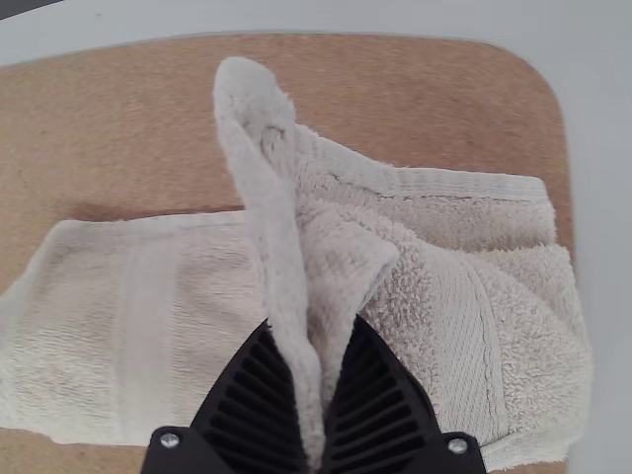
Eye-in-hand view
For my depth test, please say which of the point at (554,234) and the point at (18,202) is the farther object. The point at (18,202).
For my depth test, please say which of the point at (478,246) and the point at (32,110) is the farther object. The point at (32,110).
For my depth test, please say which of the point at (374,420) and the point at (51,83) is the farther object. The point at (51,83).
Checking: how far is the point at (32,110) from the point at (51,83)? 0.020 meters.
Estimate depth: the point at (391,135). 0.246 meters.
